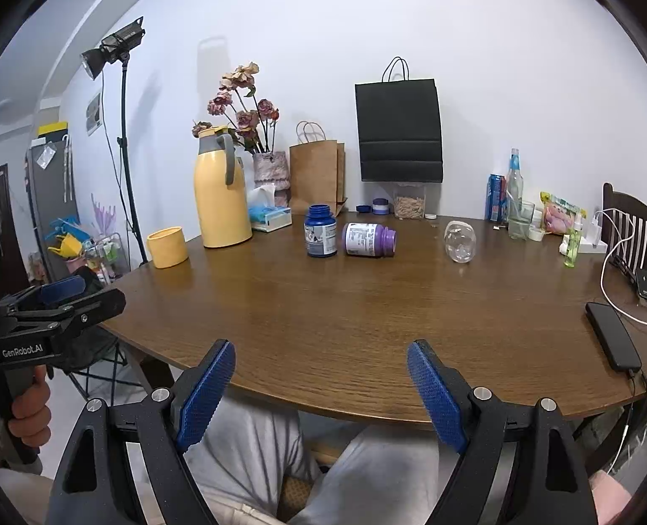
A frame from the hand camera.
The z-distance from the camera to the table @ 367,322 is 309 millimeters.
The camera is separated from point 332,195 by 828 millimeters.
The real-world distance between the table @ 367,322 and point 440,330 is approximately 91 millimeters.
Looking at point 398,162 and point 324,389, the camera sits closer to point 324,389.
